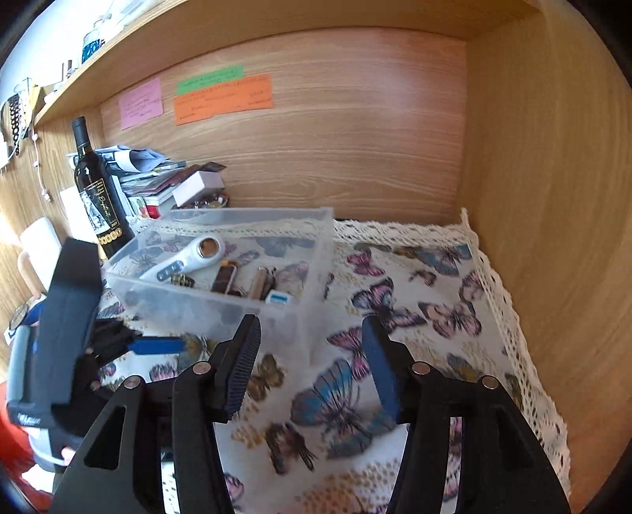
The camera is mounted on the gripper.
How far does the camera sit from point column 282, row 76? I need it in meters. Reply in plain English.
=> Roughly 0.303 m from the viewpoint.
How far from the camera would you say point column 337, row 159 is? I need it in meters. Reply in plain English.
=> I'd say 0.377 m.
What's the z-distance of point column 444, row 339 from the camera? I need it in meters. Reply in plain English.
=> Its depth is about 0.204 m.
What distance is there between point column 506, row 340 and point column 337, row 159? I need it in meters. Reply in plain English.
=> They're about 0.354 m apart.
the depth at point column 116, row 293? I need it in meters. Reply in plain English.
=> 0.226 m or so.
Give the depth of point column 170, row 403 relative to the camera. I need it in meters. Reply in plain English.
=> Point column 170, row 403 sits about 0.060 m away.
